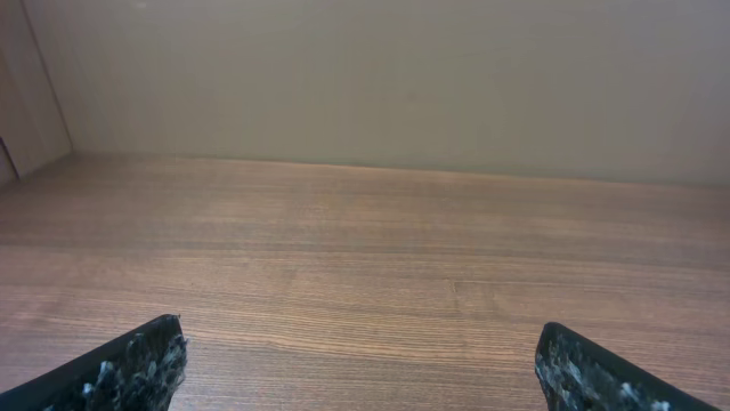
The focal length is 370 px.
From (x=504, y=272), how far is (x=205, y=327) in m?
0.299

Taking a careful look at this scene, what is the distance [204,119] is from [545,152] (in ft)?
1.873

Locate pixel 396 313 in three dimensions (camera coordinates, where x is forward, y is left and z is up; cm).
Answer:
(33.8, -2.8, -9.8)

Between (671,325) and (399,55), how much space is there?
0.461m

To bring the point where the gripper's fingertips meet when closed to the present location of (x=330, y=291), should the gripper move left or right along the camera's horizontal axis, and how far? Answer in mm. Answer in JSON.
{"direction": "left", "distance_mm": 33}

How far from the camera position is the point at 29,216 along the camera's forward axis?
1.503 feet

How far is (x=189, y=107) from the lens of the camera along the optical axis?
2.006 feet

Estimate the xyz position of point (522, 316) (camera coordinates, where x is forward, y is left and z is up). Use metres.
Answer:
(0.340, -0.145, -0.102)

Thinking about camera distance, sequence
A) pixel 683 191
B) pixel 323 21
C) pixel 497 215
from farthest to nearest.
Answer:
pixel 683 191 → pixel 323 21 → pixel 497 215

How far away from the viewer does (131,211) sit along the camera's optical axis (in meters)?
0.478

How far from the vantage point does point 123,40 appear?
56.8 cm

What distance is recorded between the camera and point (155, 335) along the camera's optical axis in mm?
82

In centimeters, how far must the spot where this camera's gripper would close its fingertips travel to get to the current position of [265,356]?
22.8

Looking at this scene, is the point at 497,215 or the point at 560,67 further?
the point at 560,67

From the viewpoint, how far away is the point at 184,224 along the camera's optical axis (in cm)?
45.5

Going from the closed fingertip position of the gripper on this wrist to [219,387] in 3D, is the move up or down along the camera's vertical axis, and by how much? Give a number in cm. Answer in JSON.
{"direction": "down", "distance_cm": 9.8}

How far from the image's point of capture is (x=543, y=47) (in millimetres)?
534

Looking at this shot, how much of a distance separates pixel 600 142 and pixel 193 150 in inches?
26.98

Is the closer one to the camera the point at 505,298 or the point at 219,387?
the point at 219,387

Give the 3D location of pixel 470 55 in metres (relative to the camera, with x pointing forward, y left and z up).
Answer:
(0.547, -0.156, 0.224)

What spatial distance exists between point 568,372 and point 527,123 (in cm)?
57.6

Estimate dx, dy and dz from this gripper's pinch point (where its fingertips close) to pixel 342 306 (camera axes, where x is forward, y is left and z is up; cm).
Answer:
(24.8, 2.0, -5.9)

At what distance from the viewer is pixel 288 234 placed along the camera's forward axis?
44.3 centimetres

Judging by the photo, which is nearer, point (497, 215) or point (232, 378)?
point (232, 378)

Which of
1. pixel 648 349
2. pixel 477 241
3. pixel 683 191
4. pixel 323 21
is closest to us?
pixel 648 349

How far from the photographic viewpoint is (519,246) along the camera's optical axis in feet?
1.443

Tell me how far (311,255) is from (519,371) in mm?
230
